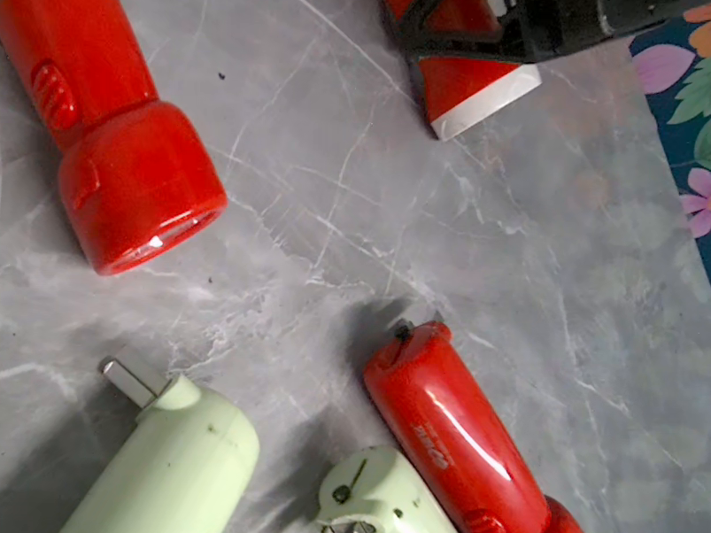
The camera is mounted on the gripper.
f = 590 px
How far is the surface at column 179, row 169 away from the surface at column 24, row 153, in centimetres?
~5.4 centimetres.
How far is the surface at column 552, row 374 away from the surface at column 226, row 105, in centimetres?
~23.5 centimetres.
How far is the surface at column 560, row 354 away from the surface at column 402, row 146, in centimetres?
~15.1 centimetres.
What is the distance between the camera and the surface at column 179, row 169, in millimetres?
~161 millimetres.
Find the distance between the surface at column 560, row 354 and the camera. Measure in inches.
~15.1 inches.
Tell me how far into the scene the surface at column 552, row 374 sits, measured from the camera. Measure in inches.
~14.7 inches.
